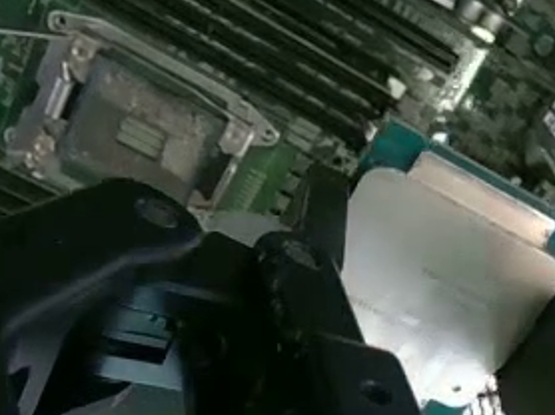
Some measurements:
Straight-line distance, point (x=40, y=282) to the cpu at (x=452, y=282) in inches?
3.0
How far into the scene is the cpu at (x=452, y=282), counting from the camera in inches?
5.5
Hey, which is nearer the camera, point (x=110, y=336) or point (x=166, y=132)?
point (x=110, y=336)
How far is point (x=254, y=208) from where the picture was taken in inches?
14.7
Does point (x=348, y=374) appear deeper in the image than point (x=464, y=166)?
No.
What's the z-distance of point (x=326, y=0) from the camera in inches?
13.1
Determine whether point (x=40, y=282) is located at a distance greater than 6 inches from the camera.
No.
